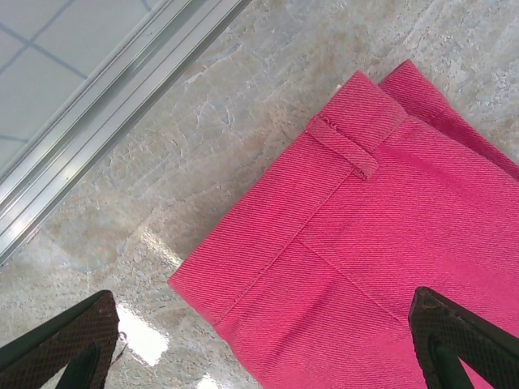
Question: Is the pink fabric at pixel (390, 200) on the gripper's line, within 2 inches?
A. Yes
B. No
Answer: B

Question: Would the pink fabric remain out ahead of the end effector after it moves 9.6 inches forward?
A. Yes
B. No
Answer: B

